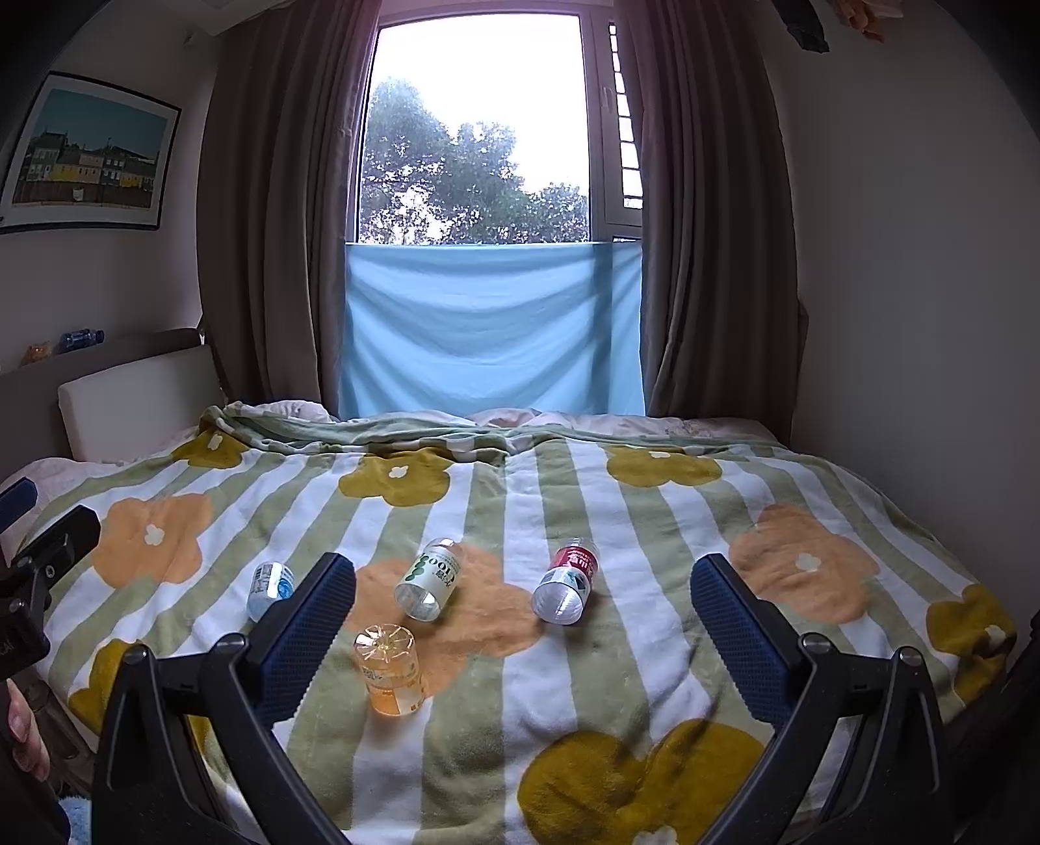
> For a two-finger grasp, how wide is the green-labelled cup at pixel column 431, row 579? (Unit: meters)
0.060 m
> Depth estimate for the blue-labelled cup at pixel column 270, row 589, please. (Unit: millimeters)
404 mm
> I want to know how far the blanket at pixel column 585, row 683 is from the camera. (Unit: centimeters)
34.8 cm
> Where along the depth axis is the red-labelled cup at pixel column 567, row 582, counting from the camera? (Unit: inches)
17.0 in
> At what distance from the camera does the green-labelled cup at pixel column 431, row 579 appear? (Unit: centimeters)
45.6 cm
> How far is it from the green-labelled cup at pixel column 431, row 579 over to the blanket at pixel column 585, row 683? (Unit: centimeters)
21.9 cm
